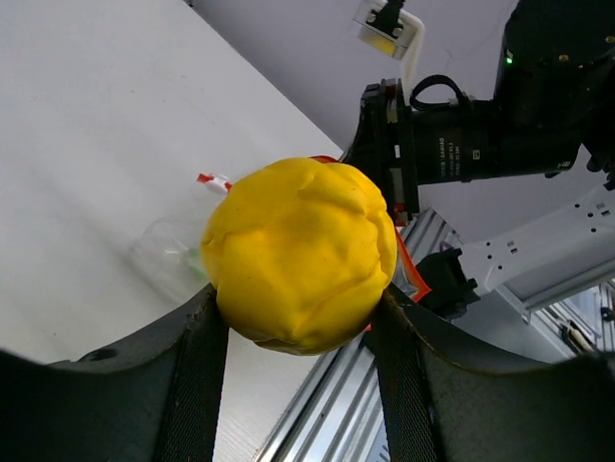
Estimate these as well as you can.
Estimate the distance that separates pixel 36,331 and pixel 149,318.
A: 104 mm
B: 187 mm
A
please estimate depth for pixel 36,331
A: 367 mm
B: 209 mm
A
Is pixel 56,249 farther from the camera than pixel 85,139, or is it the other way around?
A: pixel 56,249
B: pixel 85,139
B
